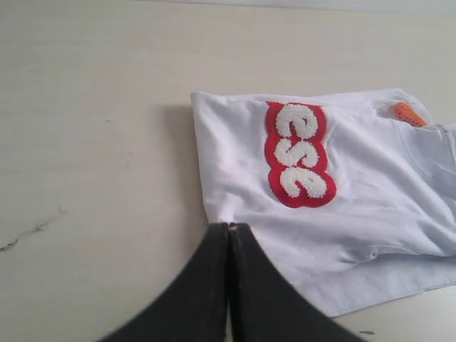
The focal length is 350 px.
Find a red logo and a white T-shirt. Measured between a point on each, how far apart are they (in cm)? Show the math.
Red logo: pixel (300, 181), depth ≈ 35.2 cm
White T-shirt: pixel (339, 187), depth ≈ 35.9 cm
Offset in the image plane ≈ 4.2 cm
Depth offset = 35.9 - 35.2 = 0.7 cm
Total distance = √(offset in the image plane² + depth offset²) = √(4.2² + 0.7²) = 4.3 cm
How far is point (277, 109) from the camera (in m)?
0.38
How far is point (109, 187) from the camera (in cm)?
33.2
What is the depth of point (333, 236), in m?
0.32
